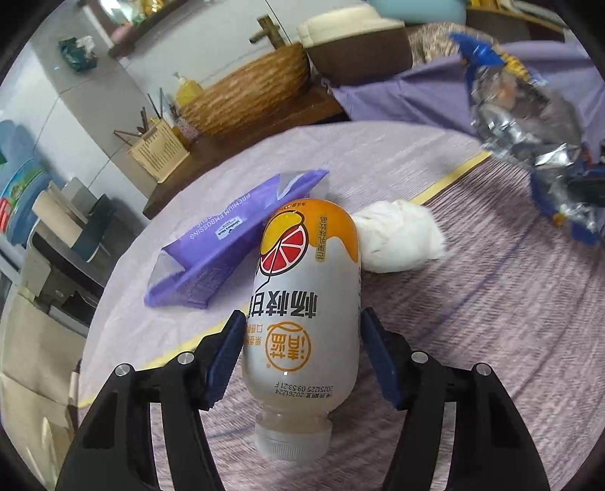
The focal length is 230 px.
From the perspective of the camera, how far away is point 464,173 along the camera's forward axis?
18.0 centimetres

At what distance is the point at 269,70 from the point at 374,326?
0.52m

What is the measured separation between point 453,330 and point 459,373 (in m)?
0.07

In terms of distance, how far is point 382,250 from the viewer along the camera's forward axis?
15.0 centimetres

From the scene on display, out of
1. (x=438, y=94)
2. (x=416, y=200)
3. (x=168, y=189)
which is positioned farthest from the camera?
(x=168, y=189)

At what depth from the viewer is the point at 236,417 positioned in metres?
0.14

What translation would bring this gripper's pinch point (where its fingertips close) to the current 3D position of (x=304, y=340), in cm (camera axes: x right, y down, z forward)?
(0.1, 0.2, -3.8)

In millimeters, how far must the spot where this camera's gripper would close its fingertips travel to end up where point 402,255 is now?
75

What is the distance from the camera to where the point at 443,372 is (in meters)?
0.06

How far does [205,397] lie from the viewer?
0.06 meters

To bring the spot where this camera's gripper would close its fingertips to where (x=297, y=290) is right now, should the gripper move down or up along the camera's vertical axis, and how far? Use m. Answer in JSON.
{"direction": "up", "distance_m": 0.018}

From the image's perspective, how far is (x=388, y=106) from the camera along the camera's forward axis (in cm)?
40.0

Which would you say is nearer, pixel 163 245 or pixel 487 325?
pixel 487 325

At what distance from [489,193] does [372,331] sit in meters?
0.18

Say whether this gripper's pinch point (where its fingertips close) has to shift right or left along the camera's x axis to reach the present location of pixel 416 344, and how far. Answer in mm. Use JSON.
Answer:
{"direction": "right", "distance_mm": 71}

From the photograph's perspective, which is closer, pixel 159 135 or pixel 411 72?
pixel 411 72

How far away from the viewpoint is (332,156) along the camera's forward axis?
270mm

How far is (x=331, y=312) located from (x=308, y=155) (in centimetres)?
25.1

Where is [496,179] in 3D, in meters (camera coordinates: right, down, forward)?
(0.190, -0.073, 0.161)

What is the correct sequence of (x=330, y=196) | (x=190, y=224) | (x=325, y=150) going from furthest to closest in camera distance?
1. (x=190, y=224)
2. (x=325, y=150)
3. (x=330, y=196)

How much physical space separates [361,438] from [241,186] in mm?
321

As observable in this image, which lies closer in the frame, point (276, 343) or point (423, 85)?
point (276, 343)

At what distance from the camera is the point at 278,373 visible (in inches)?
3.52

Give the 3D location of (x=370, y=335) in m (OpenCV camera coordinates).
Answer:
(0.030, 0.036, 0.095)

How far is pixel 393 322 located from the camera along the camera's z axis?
0.460ft

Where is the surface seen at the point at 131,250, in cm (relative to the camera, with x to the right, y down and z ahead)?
(-34.6, -0.6, 37.4)

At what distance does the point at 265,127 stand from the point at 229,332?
0.47 meters
